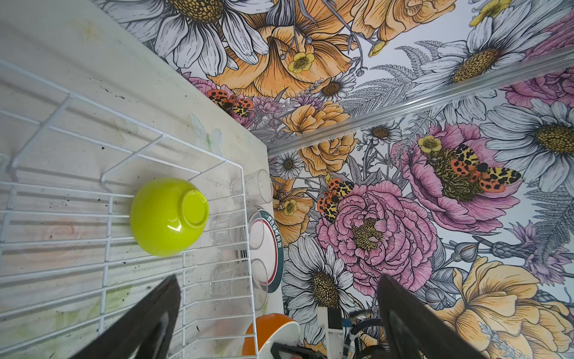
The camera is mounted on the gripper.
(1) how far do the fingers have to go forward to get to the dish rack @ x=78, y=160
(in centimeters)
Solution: 17.1 cm
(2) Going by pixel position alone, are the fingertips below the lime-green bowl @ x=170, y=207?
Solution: yes
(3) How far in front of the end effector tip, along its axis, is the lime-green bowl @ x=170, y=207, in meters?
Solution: 0.161 m
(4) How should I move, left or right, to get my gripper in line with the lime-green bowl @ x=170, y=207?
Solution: left
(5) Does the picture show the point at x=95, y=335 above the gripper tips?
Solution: no
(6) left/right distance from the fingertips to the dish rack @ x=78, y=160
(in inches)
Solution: left 9.7 in
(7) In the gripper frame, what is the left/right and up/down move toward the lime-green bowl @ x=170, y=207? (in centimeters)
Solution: left 14.2 cm; down 7.1 cm
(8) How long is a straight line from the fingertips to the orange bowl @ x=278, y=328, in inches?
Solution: 12.6 in
